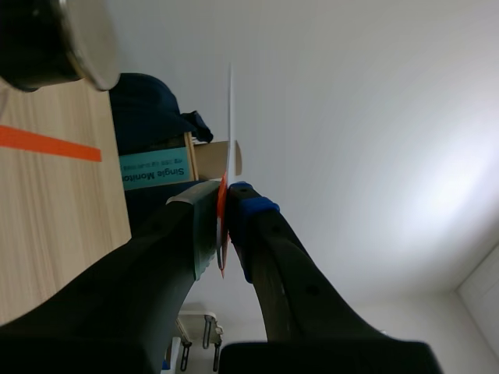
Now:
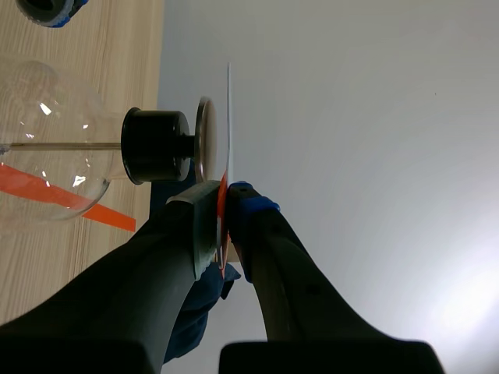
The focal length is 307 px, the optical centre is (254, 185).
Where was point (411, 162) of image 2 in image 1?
[393, 52]
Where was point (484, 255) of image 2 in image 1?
[468, 141]
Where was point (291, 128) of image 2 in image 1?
[261, 31]
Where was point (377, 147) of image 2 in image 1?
[356, 40]
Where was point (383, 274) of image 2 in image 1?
[371, 173]
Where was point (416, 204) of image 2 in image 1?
[400, 98]
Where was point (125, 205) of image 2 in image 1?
[82, 135]
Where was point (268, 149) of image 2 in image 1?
[240, 58]
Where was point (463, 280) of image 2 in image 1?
[447, 168]
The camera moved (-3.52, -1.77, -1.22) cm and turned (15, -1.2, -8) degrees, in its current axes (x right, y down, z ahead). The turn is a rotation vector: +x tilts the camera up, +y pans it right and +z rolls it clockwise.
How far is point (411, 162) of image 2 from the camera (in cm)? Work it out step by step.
In image 1: (393, 52)
Lens distortion: small
Without the rotation = (393, 52) rotated by (-15, 1.2, 8) degrees = (402, 158)
Disparity in x = 402 - 411 = -9 px, too small to triangulate
Depth by eye ~ 105.9 cm
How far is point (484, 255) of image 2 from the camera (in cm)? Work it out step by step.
In image 1: (468, 141)
Lens distortion: small
Without the rotation = (468, 141) rotated by (-15, 1.2, 8) degrees = (478, 253)
Disparity in x = 478 - 484 = -6 px, too small to triangulate
Depth by eye ~ 123.3 cm
